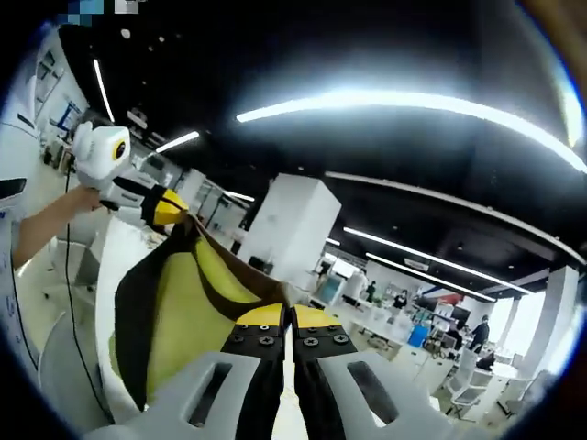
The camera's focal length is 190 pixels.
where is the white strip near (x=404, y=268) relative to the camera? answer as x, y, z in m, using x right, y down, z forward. 3.665, 1.489, 5.287
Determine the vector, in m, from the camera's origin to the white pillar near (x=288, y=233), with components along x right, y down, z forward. -0.021, 0.198, 3.226
